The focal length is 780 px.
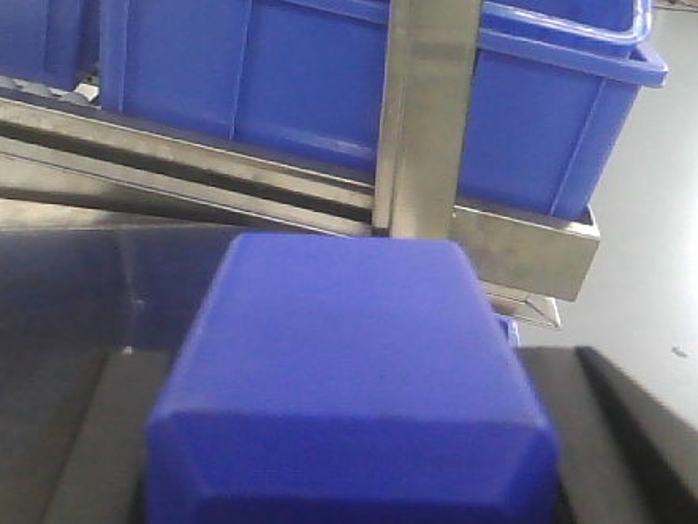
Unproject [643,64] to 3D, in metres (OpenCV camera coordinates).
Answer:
(0.233, -0.157, 0.616)

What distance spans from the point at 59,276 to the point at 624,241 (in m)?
1.880

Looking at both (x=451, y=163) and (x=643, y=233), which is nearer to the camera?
(x=451, y=163)

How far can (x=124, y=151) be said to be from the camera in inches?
26.33

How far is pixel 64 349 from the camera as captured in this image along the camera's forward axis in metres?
0.500

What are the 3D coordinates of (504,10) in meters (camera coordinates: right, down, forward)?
(0.122, -0.199, 0.606)

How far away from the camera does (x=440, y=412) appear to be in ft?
0.252

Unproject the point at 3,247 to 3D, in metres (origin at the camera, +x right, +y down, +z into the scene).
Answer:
(-0.259, -0.011, 0.590)

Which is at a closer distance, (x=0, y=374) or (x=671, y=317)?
(x=0, y=374)

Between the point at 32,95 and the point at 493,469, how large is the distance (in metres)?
0.684

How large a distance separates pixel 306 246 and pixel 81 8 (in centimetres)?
66.8

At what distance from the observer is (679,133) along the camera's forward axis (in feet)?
9.505

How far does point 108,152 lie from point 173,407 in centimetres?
63.1

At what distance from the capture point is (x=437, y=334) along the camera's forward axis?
0.091 m

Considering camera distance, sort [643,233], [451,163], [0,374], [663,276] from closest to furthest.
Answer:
[0,374] → [451,163] → [663,276] → [643,233]

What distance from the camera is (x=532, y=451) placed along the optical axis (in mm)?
76

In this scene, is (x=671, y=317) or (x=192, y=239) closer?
(x=192, y=239)

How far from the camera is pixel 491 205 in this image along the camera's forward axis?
681 millimetres

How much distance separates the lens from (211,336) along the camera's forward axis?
0.089 metres

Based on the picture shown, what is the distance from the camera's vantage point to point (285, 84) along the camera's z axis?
0.657 metres

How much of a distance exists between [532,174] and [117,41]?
1.218ft

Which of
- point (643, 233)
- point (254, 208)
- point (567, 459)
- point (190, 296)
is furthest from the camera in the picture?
point (643, 233)

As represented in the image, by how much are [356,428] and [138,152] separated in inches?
24.79
